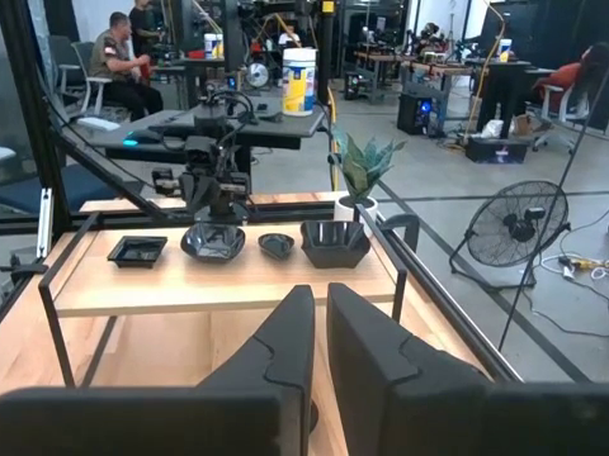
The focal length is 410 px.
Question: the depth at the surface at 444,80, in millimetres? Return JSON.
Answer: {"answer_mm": 5062}

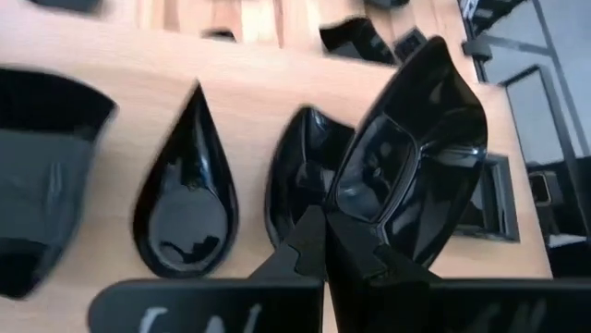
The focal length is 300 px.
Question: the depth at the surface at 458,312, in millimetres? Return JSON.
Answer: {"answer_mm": 34}

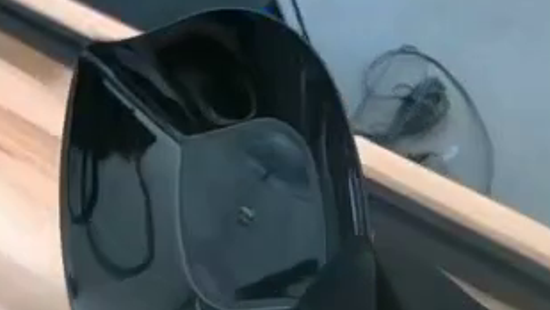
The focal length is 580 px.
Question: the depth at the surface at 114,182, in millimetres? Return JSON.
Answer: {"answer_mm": 144}

